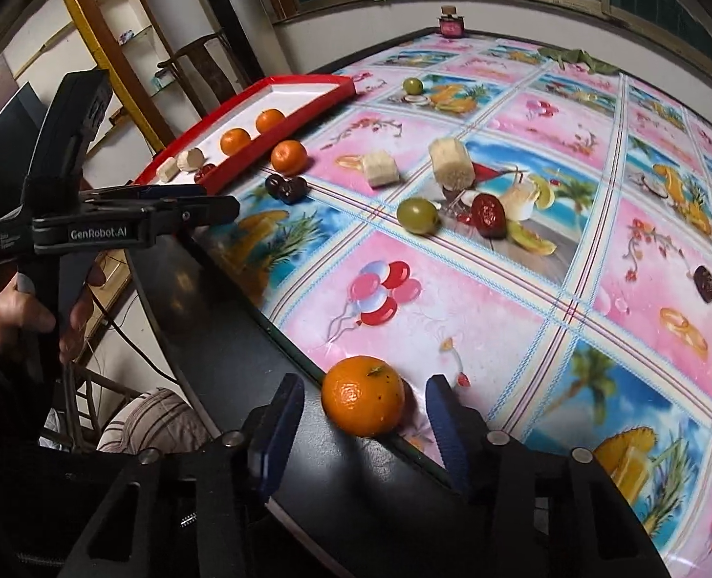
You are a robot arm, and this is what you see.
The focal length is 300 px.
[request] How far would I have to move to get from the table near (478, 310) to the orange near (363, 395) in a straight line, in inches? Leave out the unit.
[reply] 3.2
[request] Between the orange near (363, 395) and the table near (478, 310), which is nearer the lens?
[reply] orange
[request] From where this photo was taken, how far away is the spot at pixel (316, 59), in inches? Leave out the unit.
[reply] 64.0
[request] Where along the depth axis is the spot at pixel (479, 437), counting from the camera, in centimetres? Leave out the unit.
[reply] 7.5
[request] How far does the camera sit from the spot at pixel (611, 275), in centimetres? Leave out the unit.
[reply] 14.1
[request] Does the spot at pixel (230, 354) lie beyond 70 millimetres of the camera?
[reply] Yep.
